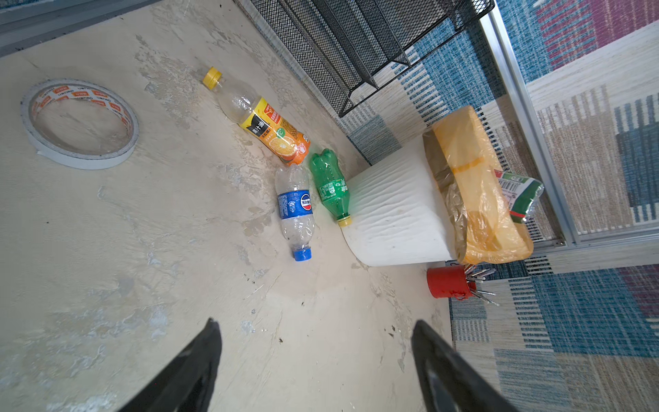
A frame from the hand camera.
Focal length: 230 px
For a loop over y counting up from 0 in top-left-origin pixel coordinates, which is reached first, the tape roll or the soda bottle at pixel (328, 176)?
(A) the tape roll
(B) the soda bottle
A
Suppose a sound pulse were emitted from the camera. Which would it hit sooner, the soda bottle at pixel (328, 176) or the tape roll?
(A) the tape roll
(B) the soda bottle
A
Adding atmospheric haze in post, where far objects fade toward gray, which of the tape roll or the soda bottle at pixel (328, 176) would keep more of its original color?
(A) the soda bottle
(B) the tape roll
B
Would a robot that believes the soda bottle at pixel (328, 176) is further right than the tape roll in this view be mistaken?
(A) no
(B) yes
A
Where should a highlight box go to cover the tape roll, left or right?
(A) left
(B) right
A
